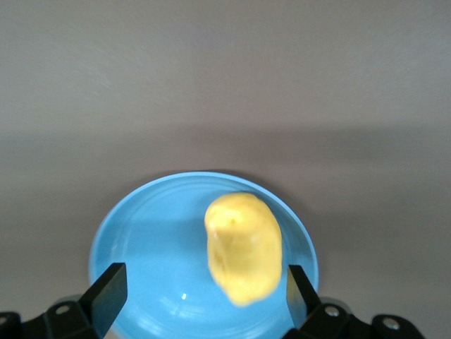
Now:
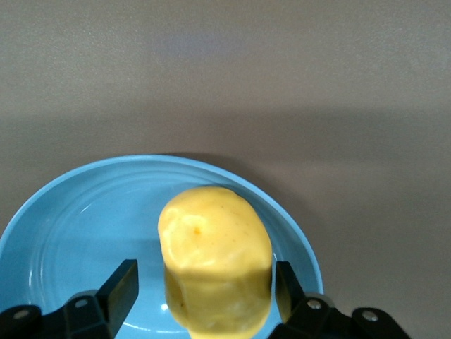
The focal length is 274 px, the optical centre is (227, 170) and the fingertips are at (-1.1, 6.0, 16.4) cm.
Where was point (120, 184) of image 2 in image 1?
[179, 190]
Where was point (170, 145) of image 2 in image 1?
[212, 163]
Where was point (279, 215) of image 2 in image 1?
[287, 213]
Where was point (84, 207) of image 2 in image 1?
[155, 203]
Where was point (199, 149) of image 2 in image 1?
[232, 166]
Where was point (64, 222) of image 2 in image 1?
[141, 211]
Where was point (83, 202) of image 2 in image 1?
[154, 200]
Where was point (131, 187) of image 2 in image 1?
[186, 192]
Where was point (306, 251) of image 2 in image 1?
[307, 242]
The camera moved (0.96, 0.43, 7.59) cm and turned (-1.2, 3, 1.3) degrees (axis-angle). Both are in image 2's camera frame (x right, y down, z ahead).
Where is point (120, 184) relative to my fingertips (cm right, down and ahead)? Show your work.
In image 1: (179, 190)
Lens distortion: small
Without the rotation = (179, 190) rotated by (1.2, -3, -1.3) degrees = (165, 186)
Parallax in x = 165 - 120 = 45 px
Pixels from centre = 165 - 227 = -62 px
Depth = (focal length * move right - pixels from centre * move ahead) / parallax = (274 * 0.96 - (-62) * 7.59) / 45 = (263.04 - (-470.58)) / 45 = 733.62 / 45 = 16.3 cm
Right of the camera = (x - centre x) * depth / focal length = (120 - 227) * 16.3 / 274 = -6.4 cm
Down from the camera = (y - centre y) * depth / focal length = (184 - 170) * 16.3 / 274 = 0.8 cm
From the fingertips = (right, down, depth) - fingertips = (-6.4, 0.8, 16.3) - (-1.1, 6.0, 16.4) = (-5.3, -5.2, -0.1) cm
Between the fingers? no
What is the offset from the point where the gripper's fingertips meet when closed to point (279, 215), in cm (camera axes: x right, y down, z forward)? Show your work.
In image 1: (287, 213)
Lens distortion: small
Without the rotation = (287, 213) rotated by (1.2, -3, -1.3) degrees = (273, 206)
Parallax in y = 206 - 215 = -9 px, too small to triangulate
Depth ~ 15.7 cm
Right of the camera = (x - centre x) * depth / focal length = (279 - 227) * 15.7 / 274 = 3.0 cm
Down from the camera = (y - centre y) * depth / focal length = (215 - 170) * 15.7 / 274 = 2.6 cm
From the fingertips = (right, down, depth) - fingertips = (3.0, 2.6, 15.7) - (-1.1, 6.0, 16.4) = (4.1, -3.4, -0.7) cm
Between the fingers? no
